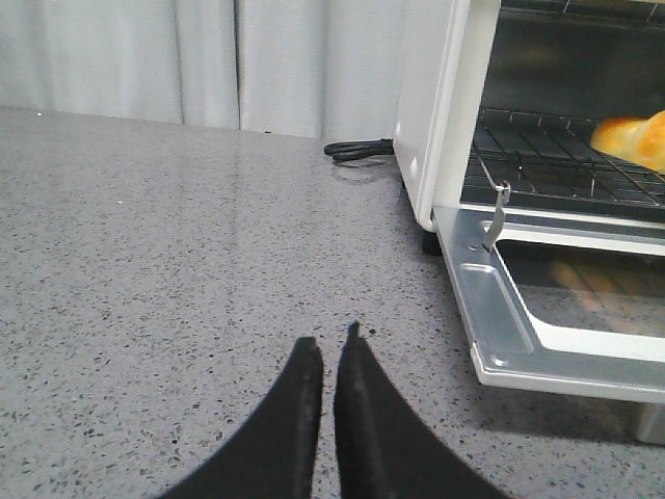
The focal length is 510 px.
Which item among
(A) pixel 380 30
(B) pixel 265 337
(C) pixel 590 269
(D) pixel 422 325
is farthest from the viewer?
(A) pixel 380 30

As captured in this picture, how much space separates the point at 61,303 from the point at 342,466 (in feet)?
0.749

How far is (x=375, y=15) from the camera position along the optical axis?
0.605 m

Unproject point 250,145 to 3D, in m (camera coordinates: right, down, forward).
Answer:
(-0.095, -0.097, 0.595)

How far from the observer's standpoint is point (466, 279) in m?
0.264

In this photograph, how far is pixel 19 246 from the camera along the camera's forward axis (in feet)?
1.077

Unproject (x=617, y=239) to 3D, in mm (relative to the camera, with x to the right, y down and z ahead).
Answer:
(179, 7, 324)

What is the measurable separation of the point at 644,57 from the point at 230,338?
0.477 metres

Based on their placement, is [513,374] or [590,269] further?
[590,269]

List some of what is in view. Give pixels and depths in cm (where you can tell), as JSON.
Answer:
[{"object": "black cord", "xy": [357, 151]}, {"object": "curtain", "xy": [207, 63], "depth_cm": 61.8}]

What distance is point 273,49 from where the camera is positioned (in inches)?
23.99

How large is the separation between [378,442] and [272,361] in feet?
0.591

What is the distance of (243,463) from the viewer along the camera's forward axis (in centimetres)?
6.7

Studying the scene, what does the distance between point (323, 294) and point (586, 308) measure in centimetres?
16.3

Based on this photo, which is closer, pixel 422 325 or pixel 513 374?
pixel 513 374

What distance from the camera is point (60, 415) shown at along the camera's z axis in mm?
206

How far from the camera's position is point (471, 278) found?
26.6 cm

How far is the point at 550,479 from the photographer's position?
0.647ft
